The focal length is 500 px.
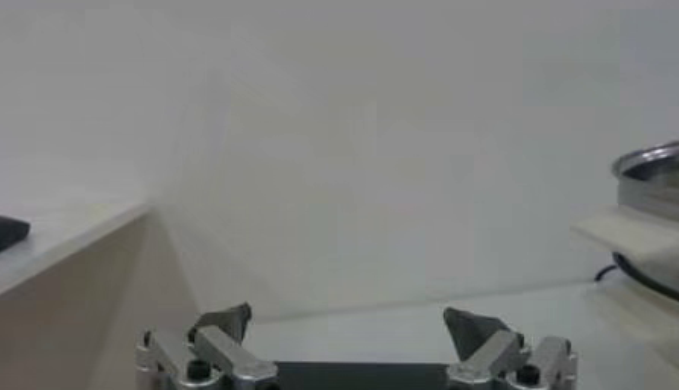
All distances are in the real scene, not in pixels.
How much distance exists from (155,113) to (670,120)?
68.9 cm

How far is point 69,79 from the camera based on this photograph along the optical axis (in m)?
0.678

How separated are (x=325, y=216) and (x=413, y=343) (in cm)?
20.9

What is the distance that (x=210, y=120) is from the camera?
683 mm

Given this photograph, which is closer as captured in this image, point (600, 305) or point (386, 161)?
point (600, 305)

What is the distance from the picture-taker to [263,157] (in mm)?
691

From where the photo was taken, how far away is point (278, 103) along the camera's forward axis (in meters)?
0.673

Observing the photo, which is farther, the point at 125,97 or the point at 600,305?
the point at 125,97

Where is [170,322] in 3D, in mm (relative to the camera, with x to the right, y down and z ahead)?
(-260, 196, 763)

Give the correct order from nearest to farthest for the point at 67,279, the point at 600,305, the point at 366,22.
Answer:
the point at 600,305, the point at 366,22, the point at 67,279

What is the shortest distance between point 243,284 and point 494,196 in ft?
1.248

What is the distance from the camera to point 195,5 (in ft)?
2.123

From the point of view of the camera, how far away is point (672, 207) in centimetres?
32.8

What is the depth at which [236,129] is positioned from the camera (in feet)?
2.244

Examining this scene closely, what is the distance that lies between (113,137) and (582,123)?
0.640 metres

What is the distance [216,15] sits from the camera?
2.129 feet

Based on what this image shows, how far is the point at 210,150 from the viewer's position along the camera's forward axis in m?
0.693

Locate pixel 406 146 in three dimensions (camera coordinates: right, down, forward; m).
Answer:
(0.090, -0.065, 0.678)

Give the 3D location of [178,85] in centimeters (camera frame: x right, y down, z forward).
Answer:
(-21.9, -14.8, 67.3)

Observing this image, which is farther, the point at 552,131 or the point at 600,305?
the point at 552,131

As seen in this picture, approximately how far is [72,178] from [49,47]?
0.182 meters

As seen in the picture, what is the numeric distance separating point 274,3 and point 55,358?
2.125 ft

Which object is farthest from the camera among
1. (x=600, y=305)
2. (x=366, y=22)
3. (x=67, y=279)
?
(x=67, y=279)
